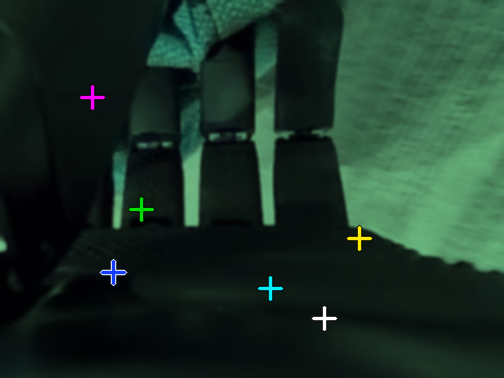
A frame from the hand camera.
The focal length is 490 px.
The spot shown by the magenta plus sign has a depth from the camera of 6.3 cm.
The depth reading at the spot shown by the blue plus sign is 6.9 cm.
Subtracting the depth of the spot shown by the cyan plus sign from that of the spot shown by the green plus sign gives 5.5 cm.
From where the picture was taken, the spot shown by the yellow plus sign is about 8.9 cm away.
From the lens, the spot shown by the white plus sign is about 6.3 cm away.
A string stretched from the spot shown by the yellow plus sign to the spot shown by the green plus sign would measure 5.7 cm.
